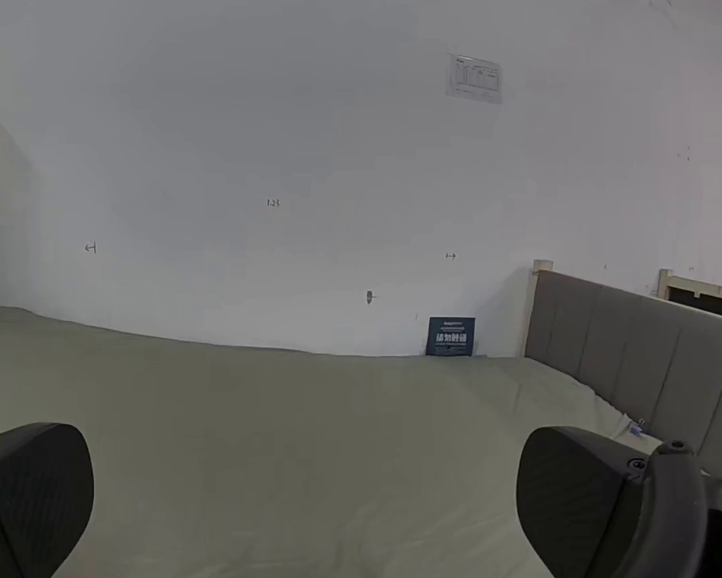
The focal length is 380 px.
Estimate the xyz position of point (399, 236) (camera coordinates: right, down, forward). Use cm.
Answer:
(12.8, -17.2, 125.5)

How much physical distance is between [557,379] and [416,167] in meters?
0.797

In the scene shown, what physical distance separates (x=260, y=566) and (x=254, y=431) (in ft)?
1.096

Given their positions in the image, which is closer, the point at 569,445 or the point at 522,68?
the point at 569,445

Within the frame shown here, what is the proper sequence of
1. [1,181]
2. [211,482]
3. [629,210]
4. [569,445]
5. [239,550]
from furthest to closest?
[629,210], [1,181], [211,482], [239,550], [569,445]

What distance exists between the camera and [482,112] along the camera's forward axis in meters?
1.224

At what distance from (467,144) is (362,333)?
2.432ft

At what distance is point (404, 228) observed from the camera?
1.253 m

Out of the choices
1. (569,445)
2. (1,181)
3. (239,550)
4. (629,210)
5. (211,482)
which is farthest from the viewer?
(629,210)

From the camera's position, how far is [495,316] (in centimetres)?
137.0

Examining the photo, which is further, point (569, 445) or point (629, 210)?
point (629, 210)

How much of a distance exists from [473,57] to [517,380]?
43.15 inches

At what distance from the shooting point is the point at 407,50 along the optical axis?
1138 mm

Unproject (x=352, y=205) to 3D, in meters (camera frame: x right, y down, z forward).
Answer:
(-0.026, -0.266, 1.210)

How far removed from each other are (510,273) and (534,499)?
1.362 m

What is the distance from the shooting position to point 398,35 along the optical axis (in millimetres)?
1123

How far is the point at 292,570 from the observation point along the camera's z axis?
1.303ft

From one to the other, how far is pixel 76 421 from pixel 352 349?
0.888m

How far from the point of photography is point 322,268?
123.2cm

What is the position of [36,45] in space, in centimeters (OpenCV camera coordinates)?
(-123.0, -90.8, 87.8)

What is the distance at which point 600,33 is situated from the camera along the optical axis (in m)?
1.248

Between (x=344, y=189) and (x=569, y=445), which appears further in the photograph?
(x=344, y=189)

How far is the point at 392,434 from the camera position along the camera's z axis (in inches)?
29.92
